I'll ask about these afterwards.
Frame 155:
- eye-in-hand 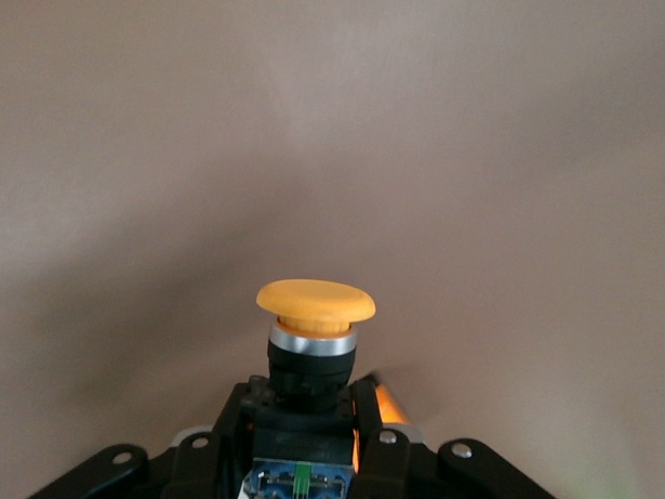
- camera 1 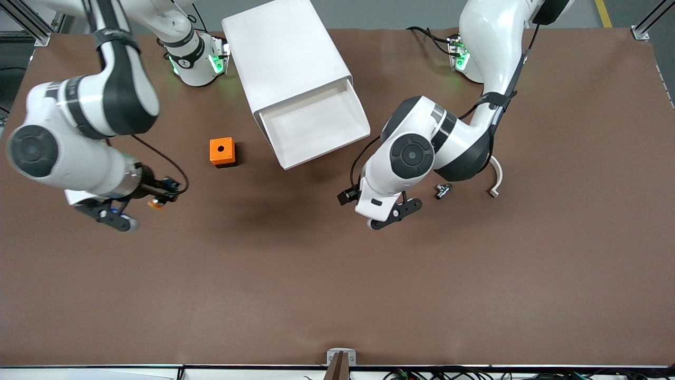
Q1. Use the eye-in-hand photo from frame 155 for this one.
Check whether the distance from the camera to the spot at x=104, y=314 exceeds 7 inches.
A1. Yes.

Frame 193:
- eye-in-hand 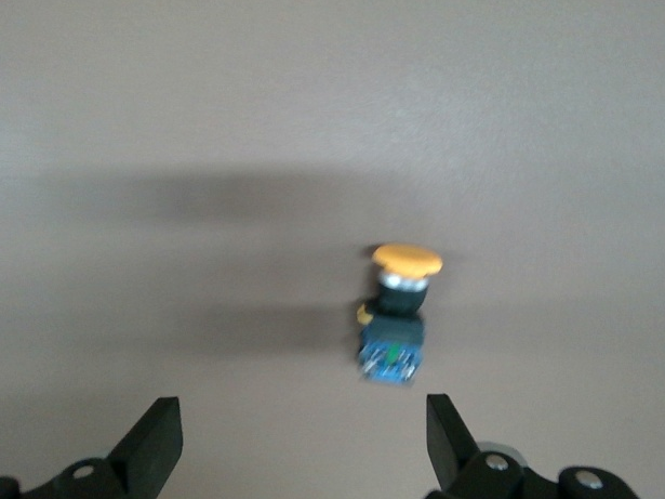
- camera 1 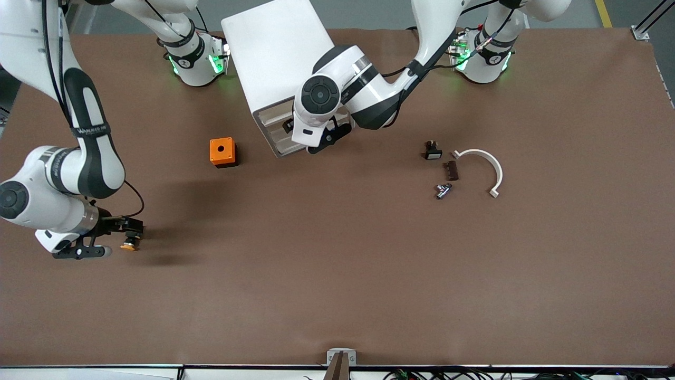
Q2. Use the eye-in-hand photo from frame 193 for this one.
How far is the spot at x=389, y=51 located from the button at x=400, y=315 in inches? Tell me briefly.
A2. ~5.8 inches

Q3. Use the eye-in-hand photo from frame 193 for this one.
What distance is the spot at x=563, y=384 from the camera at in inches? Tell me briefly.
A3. Approximately 10.6 inches.

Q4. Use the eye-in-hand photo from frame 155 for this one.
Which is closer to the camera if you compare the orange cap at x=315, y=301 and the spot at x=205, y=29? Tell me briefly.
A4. The orange cap at x=315, y=301 is closer to the camera.

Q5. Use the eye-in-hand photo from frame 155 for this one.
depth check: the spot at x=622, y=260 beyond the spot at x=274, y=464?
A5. Yes.

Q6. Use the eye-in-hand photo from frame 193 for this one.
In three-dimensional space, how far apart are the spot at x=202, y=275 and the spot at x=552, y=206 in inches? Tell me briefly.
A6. Approximately 8.4 inches.

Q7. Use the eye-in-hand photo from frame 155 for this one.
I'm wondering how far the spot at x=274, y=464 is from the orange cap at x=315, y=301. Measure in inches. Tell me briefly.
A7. My estimate is 2.1 inches.

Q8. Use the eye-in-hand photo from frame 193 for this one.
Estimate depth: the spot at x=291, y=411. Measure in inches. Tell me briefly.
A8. The spot at x=291, y=411 sits about 10.7 inches away.

